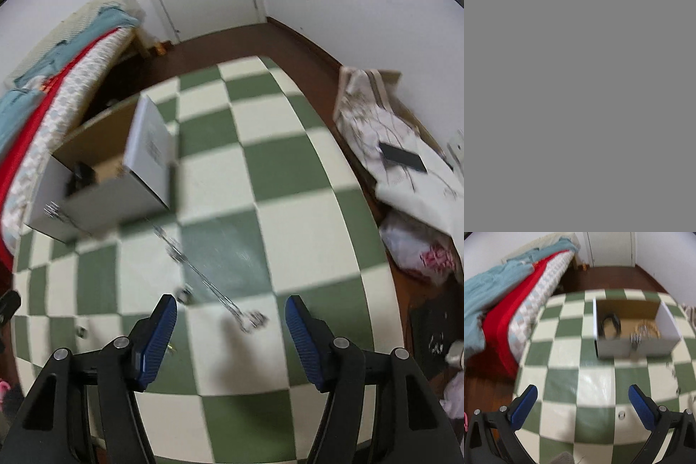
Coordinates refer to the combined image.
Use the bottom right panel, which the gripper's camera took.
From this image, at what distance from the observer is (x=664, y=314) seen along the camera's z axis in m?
0.201

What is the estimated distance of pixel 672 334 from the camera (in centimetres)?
17.7

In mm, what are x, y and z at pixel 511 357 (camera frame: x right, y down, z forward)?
(-260, 34, 356)

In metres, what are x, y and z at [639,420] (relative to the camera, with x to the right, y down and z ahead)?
(0.113, 0.137, 0.150)

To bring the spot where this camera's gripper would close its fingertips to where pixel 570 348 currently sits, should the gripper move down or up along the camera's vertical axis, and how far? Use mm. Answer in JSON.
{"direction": "up", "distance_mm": 40}

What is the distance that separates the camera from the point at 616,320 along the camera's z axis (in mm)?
243

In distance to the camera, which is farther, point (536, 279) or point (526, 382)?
point (536, 279)

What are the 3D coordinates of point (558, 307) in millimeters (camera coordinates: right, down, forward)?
(-78, -145, 368)

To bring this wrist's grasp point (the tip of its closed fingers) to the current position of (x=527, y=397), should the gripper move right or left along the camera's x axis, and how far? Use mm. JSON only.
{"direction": "left", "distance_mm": 49}

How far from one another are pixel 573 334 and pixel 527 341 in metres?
0.147

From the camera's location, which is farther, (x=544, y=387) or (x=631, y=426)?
(x=544, y=387)

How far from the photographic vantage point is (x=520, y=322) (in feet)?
1.168

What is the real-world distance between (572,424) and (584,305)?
33.7 cm

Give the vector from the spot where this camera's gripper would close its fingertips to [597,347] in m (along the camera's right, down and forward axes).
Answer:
(0.030, -0.042, 0.071)

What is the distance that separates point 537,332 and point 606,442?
336mm

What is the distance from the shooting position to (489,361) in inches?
16.51

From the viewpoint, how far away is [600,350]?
0.683 ft

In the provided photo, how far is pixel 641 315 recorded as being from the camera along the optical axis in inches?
10.22

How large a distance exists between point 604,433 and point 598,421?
2.7 centimetres

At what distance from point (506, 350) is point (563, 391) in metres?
0.279

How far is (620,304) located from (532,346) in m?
0.262

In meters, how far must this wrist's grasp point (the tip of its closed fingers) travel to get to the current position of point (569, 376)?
0.105

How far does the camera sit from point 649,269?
1.158 metres

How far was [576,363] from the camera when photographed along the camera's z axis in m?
0.242

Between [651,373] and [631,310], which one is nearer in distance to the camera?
[651,373]

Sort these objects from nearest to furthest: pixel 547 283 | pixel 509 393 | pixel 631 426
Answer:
pixel 631 426 → pixel 547 283 → pixel 509 393

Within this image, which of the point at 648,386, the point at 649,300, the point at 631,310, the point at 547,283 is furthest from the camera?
the point at 547,283
